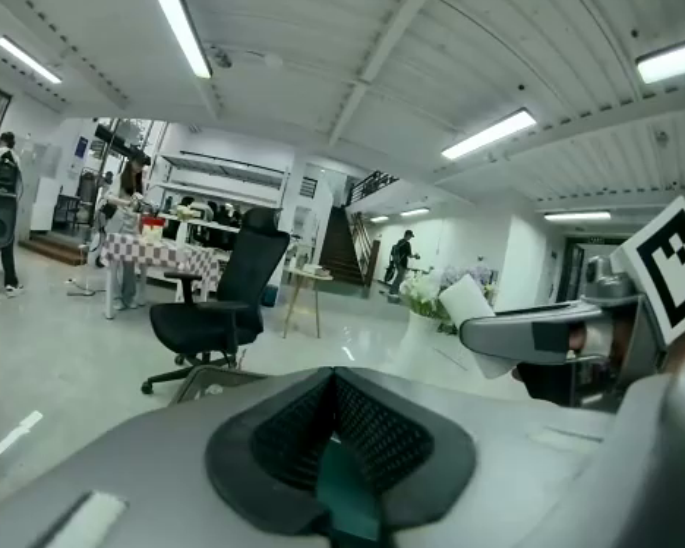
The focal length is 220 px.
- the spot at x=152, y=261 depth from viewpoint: 1.35 m
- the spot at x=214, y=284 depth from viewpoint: 2.07 m
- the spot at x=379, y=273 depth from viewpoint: 5.12 m
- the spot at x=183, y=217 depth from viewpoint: 1.44 m
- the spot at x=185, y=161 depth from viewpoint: 2.50 m
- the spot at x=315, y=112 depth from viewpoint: 2.64 m
